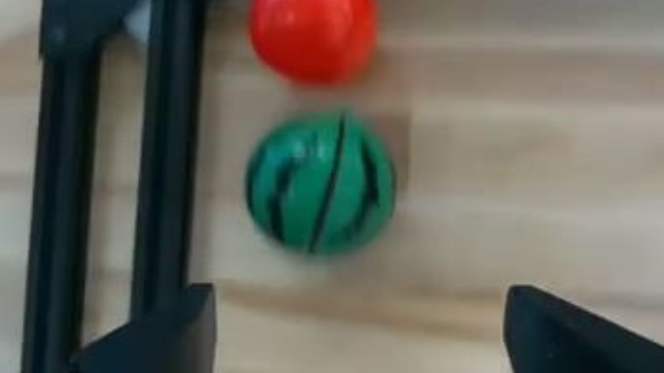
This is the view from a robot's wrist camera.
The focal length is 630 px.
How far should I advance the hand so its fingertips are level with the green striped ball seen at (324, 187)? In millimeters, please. Roughly 126 mm ahead of the tips.
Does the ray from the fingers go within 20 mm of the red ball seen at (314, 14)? no
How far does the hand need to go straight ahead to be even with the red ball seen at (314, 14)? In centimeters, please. The red ball seen at (314, 14) is 16.7 cm ahead.
